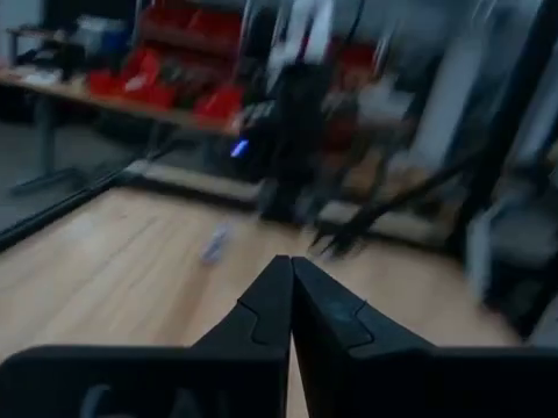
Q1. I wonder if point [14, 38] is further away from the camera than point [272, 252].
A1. yes

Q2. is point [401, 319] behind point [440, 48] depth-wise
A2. no

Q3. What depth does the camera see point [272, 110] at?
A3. 60.0 cm

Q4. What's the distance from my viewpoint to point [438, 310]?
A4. 61.2 cm

